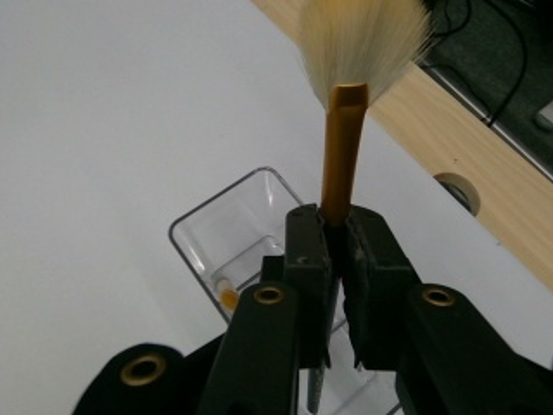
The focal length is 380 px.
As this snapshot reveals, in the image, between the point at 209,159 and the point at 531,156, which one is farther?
the point at 531,156

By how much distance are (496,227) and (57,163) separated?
1.205 feet

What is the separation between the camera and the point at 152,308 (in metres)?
0.26

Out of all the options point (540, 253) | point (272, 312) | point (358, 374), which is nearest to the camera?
point (272, 312)

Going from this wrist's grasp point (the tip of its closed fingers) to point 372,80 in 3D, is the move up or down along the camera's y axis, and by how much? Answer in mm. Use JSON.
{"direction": "up", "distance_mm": 37}

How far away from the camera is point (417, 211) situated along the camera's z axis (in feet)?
0.95

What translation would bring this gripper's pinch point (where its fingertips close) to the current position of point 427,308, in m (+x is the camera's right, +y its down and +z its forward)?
(0.013, 0.009, -0.047)

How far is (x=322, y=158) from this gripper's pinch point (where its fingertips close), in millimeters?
203

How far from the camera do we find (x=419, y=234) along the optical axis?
0.28 m

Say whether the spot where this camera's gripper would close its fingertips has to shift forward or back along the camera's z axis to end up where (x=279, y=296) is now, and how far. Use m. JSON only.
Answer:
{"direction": "back", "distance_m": 0.041}

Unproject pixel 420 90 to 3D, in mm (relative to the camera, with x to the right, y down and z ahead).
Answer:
(144, -116, 368)

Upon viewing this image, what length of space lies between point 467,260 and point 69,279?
0.29 metres

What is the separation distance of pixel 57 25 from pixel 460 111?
15.75 inches

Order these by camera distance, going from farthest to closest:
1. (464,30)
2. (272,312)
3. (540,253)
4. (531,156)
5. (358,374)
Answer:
(464,30) > (531,156) > (540,253) > (358,374) > (272,312)

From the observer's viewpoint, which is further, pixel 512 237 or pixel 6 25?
pixel 6 25

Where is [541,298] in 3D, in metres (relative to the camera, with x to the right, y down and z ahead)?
(0.194, 0.067, 0.264)

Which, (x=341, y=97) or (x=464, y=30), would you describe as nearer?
(x=341, y=97)

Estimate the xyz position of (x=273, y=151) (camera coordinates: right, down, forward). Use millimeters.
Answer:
(-2, -46, 310)

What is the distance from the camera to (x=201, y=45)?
1.171ft

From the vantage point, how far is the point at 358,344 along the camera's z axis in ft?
0.26

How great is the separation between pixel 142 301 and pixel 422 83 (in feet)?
1.07

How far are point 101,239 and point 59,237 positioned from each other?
0.03 m

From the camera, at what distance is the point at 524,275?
0.27 meters

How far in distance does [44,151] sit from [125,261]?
4.87 inches

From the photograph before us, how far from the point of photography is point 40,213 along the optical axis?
0.29 meters

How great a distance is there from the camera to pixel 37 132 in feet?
1.05

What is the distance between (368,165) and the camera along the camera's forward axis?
12.12 inches
